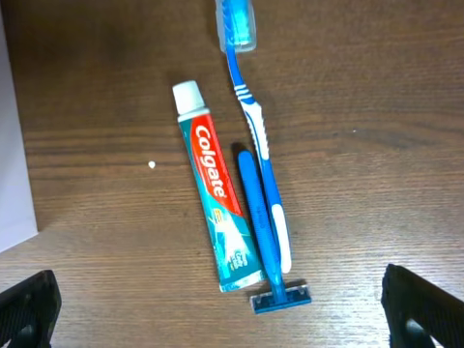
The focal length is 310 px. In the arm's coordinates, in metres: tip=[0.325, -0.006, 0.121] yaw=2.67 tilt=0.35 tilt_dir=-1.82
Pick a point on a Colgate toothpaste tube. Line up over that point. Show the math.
Colgate toothpaste tube: at (214, 198)
Where the gripper would land: (223, 211)
Offset right in the picture ≈ -0.006 m
Offset up in the picture ≈ 0.009 m
Picture right, in the arm's axes = (cos(yaw), sin(yaw)) = (cos(2.67), sin(2.67)) = (-0.891, 0.454)
Picture up, in the arm's axes = (-sin(yaw), cos(yaw)) = (-0.454, -0.891)
Move = offset right × picture right + offset up × picture up = -0.006 × (-0.891, 0.454) + 0.009 × (-0.454, -0.891) = (0.001, -0.011) m
Target = tip + move = (0.325, -0.006) + (0.001, -0.011) = (0.326, -0.017) m
Distance to move = √(0.001² + (-0.011)²) = 0.011 m
Lined up before the move (within 0.02 m)? 0.011 < 0.02, so yes
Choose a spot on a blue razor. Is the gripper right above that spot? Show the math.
Blue razor: at (262, 242)
Where the gripper would land: (223, 211)
Offset right in the picture ≈ 0.027 m
Offset up in the picture ≈ -0.021 m
Picture right, in the arm's axes = (cos(yaw), sin(yaw)) = (cos(2.67), sin(2.67)) = (-0.891, 0.454)
Picture up, in the arm's axes = (-sin(yaw), cos(yaw)) = (-0.454, -0.891)
Move = offset right × picture right + offset up × picture up = 0.027 × (-0.891, 0.454) + (-0.021) × (-0.454, -0.891) = (-0.015, 0.031) m
Target = tip + move = (0.325, -0.006) + (-0.015, 0.031) = (0.310, 0.025) m
Distance to move = √((-0.015)² + 0.031²) = 0.034 m
Lined up (within 0.02 m)? 0.034 ≥ 0.02, so no
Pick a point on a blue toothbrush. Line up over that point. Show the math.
Blue toothbrush: at (255, 126)
Where the gripper would land: (223, 211)
Offset right in the picture ≈ 0.021 m
Offset up in the picture ≈ 0.057 m
Picture right, in the arm's axes = (cos(yaw), sin(yaw)) = (cos(2.67), sin(2.67)) = (-0.891, 0.454)
Picture up, in the arm's axes = (-sin(yaw), cos(yaw)) = (-0.454, -0.891)
Move = offset right × picture right + offset up × picture up = 0.021 × (-0.891, 0.454) + 0.057 × (-0.454, -0.891) = (-0.045, -0.041) m
Target = tip + move = (0.325, -0.006) + (-0.045, -0.041) = (0.280, -0.047) m
Distance to move = √((-0.045)² + (-0.041)²) = 0.061 m
Lined up before the move (within 0.02 m)? 0.061 ≥ 0.02, so no
